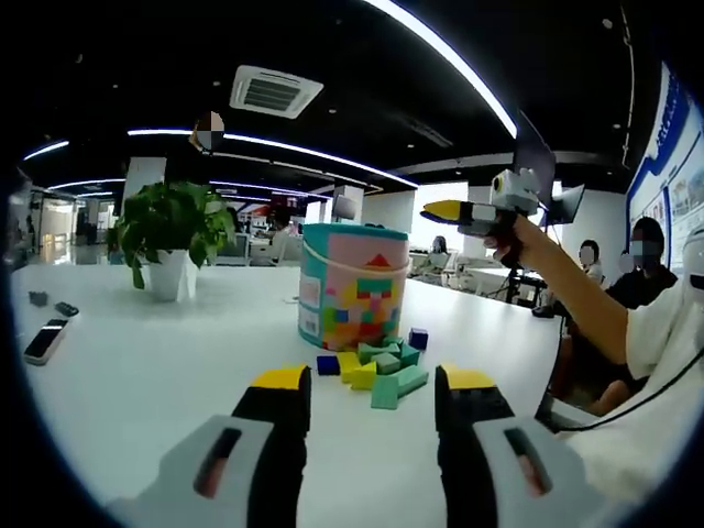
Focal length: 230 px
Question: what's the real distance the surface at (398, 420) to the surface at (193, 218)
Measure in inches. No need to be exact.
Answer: approximately 21 in

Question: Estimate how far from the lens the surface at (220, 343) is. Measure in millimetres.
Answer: approximately 308 mm

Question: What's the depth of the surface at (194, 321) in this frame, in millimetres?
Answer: approximately 354 mm

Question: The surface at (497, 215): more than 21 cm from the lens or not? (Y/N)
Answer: Y

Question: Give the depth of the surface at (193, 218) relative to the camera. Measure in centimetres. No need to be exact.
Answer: approximately 40 cm

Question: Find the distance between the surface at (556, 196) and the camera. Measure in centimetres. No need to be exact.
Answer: approximately 141 cm

